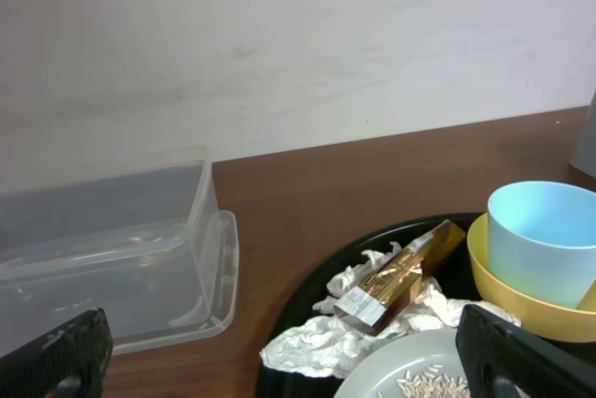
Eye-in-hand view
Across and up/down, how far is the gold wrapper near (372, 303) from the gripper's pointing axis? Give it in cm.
right: 6.1 centimeters, then down: 10.6 centimeters
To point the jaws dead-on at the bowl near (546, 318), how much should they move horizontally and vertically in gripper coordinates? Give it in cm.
right: 17.2 centimeters, then down: 10.2 centimeters
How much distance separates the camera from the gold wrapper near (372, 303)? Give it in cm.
25.5 centimeters
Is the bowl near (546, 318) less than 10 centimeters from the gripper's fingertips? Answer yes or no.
no
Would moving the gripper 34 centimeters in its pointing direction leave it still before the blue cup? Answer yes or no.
no
